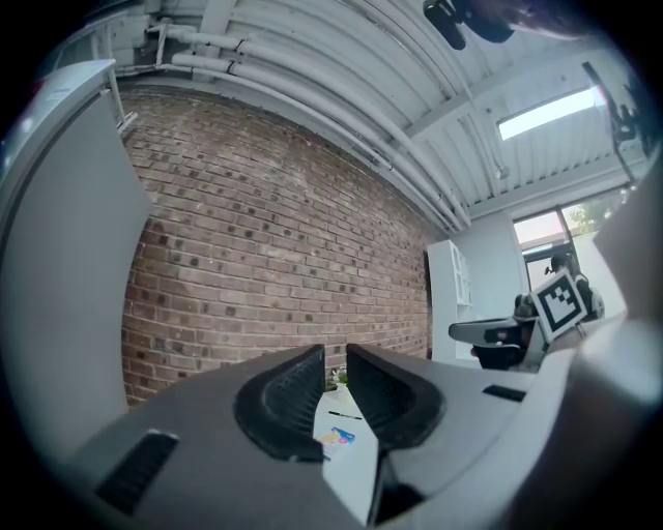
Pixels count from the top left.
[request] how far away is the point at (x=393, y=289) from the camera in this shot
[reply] Somewhere near 45.5 inches.
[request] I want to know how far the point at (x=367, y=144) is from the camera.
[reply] Estimated at 44.2 inches.
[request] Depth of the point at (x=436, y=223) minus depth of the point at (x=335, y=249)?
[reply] It's 47.8 inches deeper.
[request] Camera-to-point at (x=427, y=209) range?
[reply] Estimated at 74.1 inches.
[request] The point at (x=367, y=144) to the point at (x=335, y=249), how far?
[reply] My estimate is 39.7 inches.
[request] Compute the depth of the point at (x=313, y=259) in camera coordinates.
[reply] I'd estimate 32.6 inches.
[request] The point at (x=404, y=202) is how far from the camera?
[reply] 63.0 inches, roughly.
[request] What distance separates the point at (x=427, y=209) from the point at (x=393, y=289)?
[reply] It's about 57.3 inches.
